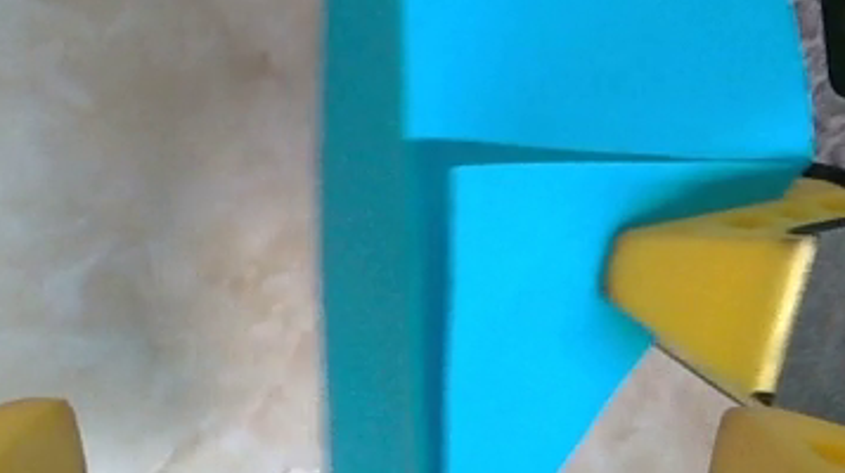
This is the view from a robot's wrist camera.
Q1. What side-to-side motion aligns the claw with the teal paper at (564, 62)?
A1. 35 millimetres right, roughly.

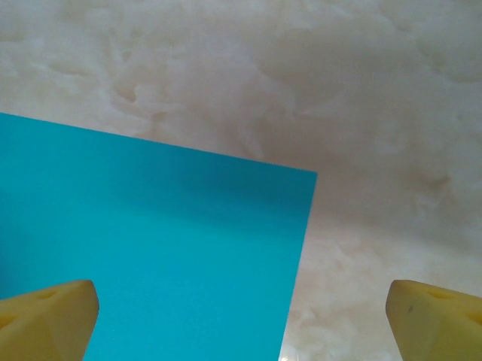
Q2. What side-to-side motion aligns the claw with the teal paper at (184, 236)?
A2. 28 millimetres left, roughly.

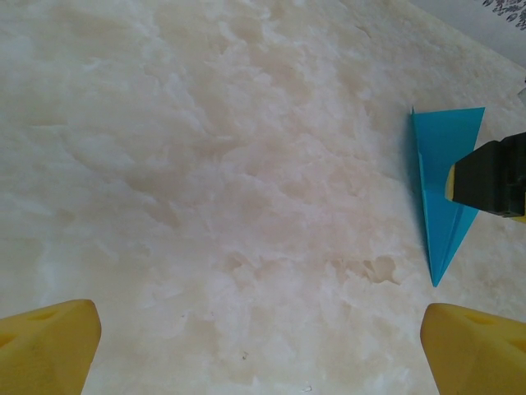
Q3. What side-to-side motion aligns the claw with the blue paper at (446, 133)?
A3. 212 millimetres right, roughly.

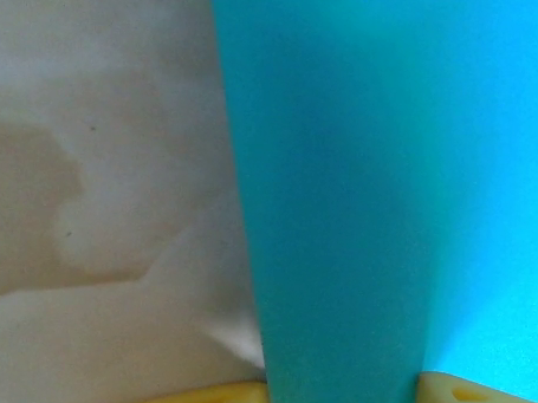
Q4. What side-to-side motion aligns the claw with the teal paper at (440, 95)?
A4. 16 millimetres right, roughly.

